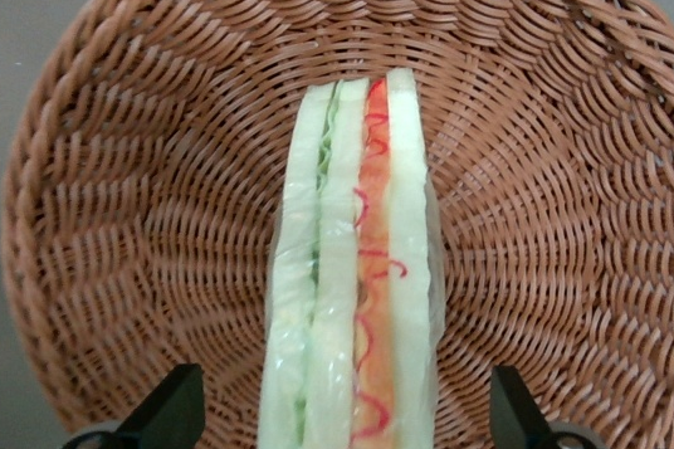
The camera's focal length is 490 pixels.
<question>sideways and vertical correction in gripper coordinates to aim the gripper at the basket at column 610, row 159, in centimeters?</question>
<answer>11.0 cm right and 6.8 cm up</answer>
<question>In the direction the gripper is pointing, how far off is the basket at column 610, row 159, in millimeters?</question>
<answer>59 mm</answer>
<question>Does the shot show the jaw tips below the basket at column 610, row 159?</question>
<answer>yes</answer>
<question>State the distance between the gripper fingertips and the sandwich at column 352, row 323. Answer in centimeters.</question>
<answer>3.6 cm</answer>
